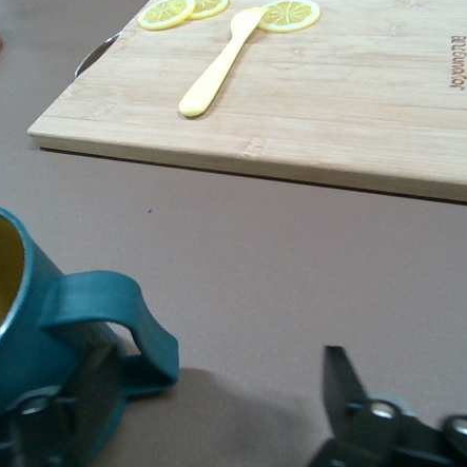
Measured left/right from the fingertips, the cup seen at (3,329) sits 58 mm left.
